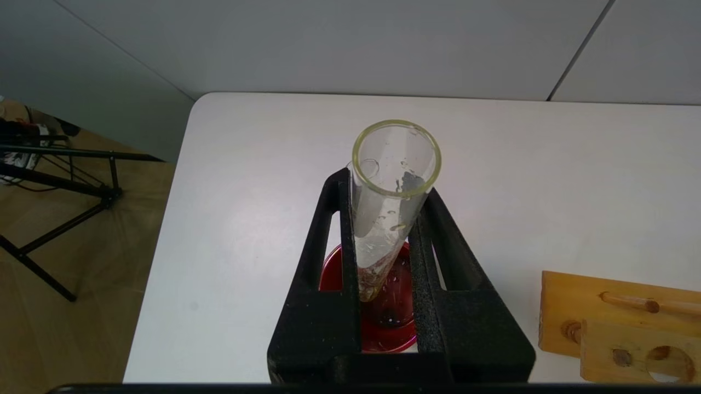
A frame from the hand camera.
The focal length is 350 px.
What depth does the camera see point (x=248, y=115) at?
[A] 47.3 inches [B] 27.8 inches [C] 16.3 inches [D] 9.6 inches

[C]

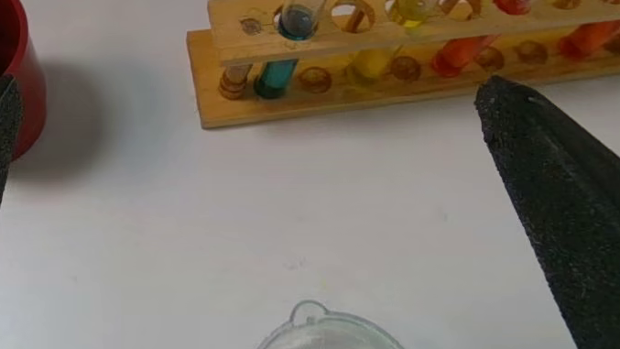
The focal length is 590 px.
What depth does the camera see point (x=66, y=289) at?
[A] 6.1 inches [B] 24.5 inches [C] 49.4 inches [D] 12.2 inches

[D]

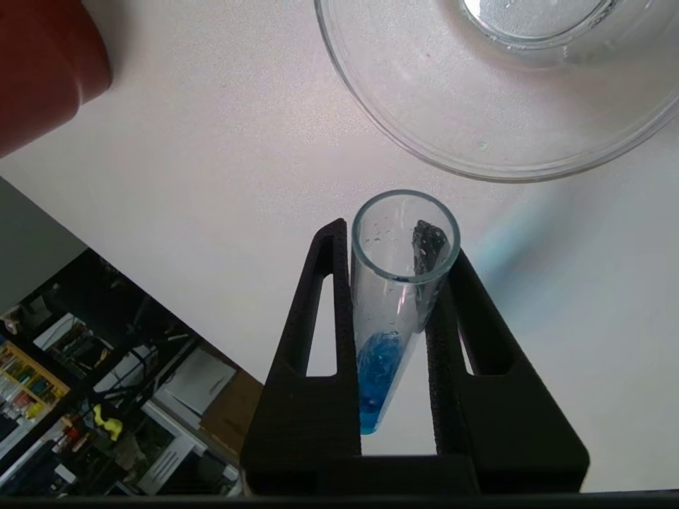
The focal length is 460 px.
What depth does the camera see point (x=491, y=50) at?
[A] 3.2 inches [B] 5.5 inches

[B]

